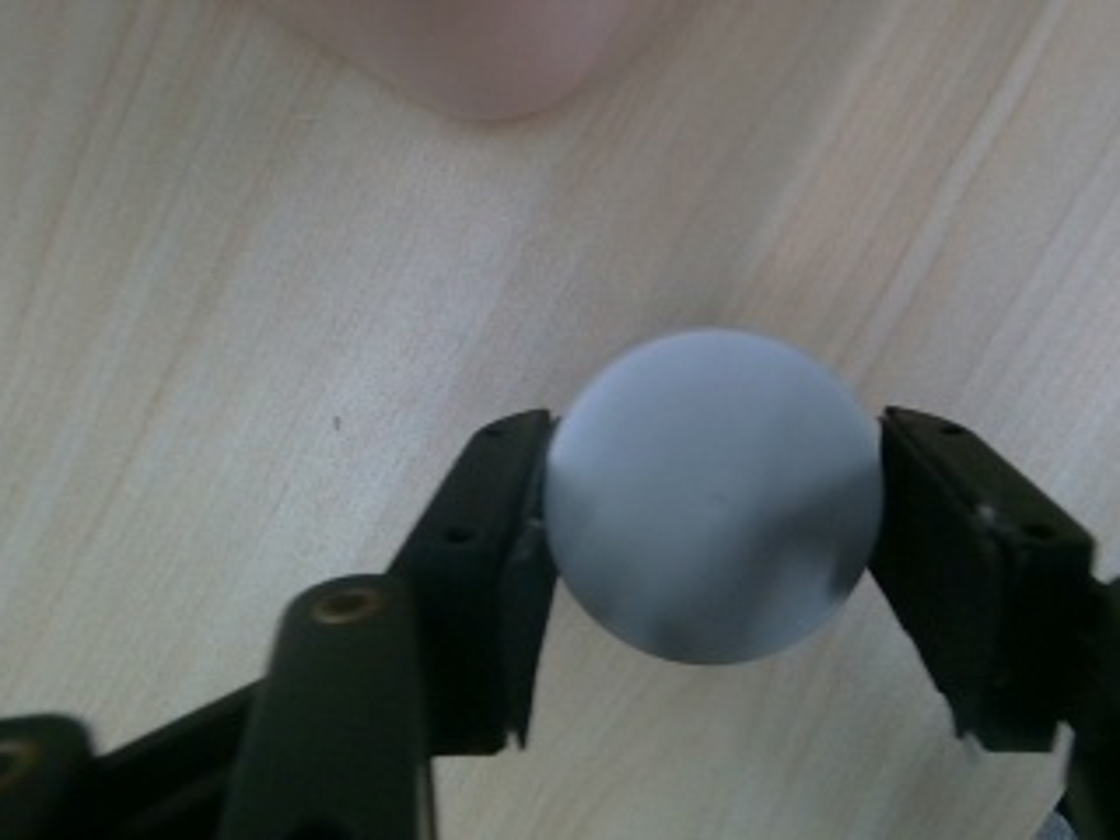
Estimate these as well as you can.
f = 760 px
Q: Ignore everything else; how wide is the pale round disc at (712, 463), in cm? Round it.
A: About 4 cm
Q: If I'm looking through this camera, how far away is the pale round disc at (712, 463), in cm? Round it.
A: About 9 cm
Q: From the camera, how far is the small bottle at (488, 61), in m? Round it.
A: About 0.13 m
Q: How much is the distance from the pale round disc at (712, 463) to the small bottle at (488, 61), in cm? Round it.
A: About 9 cm
